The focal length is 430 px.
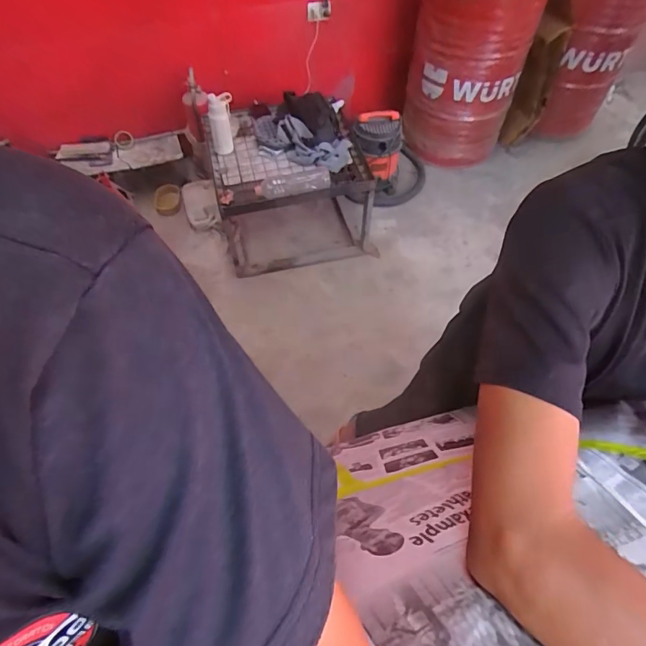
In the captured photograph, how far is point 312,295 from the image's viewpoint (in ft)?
6.481

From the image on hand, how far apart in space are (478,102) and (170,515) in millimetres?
2367

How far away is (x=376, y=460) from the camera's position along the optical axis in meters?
0.583

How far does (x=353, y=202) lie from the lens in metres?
2.135

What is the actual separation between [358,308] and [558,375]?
1.613 meters

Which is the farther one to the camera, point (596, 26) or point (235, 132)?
point (596, 26)

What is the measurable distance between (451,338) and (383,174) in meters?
1.403

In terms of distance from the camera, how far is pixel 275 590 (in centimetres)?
16.6

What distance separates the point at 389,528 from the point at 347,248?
1709 mm

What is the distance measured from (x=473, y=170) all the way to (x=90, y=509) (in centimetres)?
233.2

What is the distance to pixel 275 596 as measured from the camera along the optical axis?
16.6cm

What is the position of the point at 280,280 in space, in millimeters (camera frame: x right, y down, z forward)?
(-197, -197, 1980)

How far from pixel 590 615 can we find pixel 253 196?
1.609m

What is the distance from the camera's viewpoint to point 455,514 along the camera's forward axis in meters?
0.389

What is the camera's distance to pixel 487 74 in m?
1.929

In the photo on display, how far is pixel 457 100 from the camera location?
2.046m

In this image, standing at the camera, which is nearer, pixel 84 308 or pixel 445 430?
pixel 84 308

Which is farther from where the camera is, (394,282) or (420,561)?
(394,282)

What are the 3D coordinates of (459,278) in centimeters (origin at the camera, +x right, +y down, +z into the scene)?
(63.9, -20.9, 199.8)

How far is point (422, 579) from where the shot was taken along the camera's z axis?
321 millimetres

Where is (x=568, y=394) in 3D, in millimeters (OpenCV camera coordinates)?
(190, 56, 330)

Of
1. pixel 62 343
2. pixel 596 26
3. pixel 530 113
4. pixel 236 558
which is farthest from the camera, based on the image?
pixel 530 113

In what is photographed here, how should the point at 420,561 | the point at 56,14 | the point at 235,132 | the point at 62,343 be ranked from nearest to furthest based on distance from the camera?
the point at 62,343
the point at 420,561
the point at 56,14
the point at 235,132
